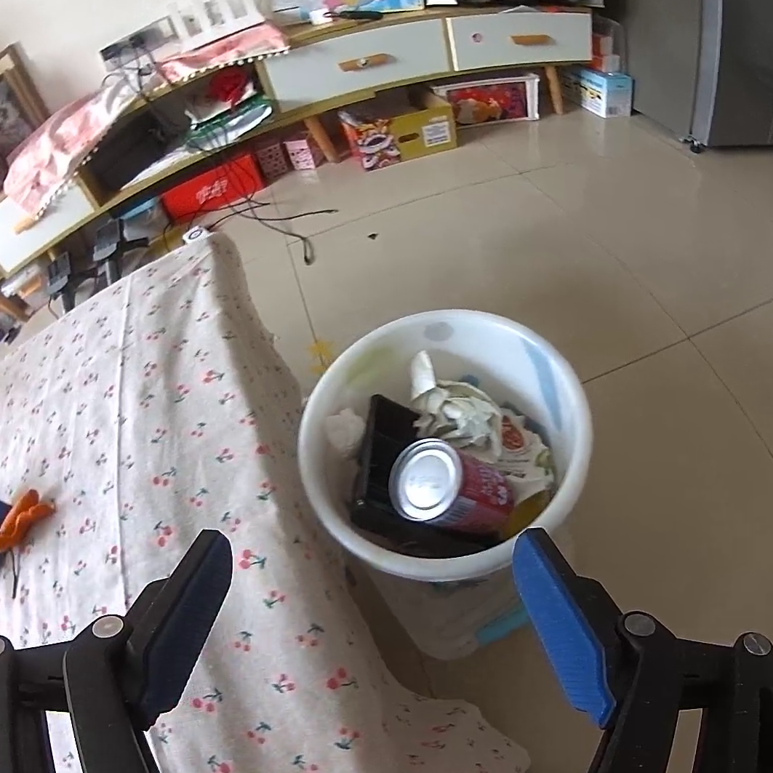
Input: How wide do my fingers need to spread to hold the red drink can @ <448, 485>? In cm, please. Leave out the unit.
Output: 4.7
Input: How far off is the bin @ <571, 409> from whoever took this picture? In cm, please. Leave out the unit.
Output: 26.1
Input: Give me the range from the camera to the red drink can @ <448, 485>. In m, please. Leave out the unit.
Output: 0.260
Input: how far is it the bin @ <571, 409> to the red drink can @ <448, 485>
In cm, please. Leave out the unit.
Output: 9.2
